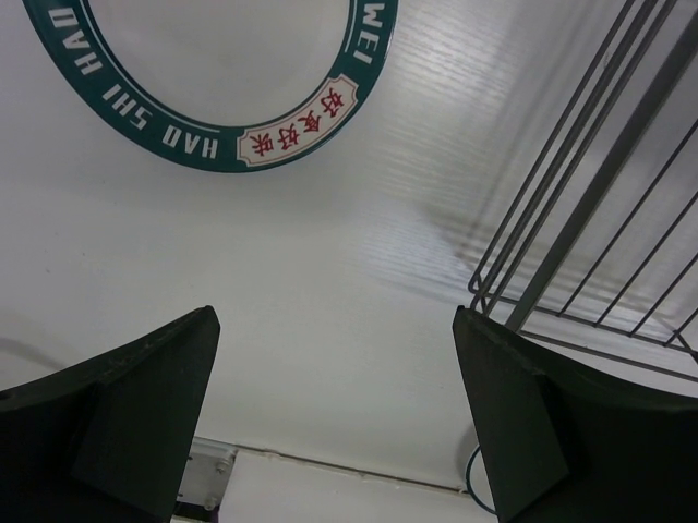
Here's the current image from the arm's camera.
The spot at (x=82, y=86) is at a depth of 225 mm.
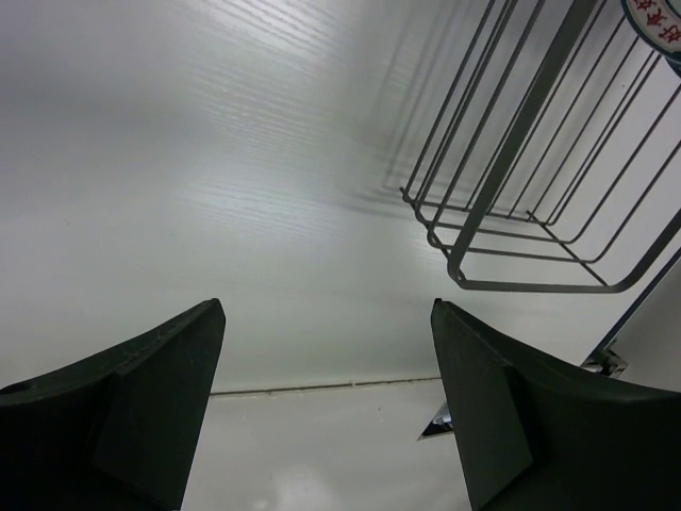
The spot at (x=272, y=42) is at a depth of 242 mm.
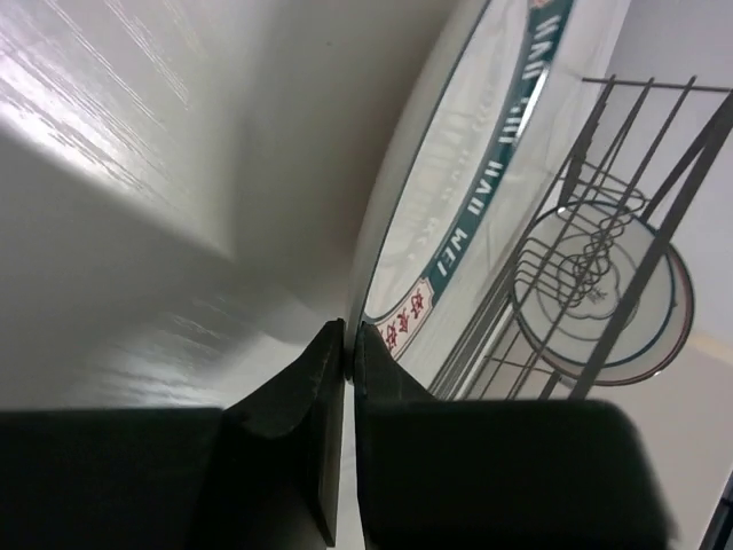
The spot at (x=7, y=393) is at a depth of 76 mm.
